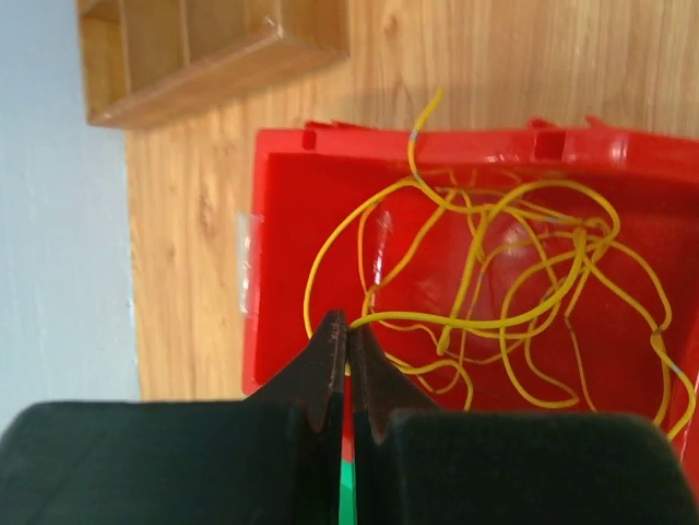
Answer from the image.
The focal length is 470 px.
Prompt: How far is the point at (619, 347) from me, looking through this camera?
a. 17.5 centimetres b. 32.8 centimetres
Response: a

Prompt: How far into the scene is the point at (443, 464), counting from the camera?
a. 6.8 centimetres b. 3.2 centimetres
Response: b

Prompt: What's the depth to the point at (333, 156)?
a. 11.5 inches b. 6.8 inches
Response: b

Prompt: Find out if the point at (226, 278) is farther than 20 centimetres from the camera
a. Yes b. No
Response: a

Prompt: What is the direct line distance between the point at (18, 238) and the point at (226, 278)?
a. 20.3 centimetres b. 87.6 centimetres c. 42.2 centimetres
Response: a

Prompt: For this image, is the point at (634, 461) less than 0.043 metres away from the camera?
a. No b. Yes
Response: b

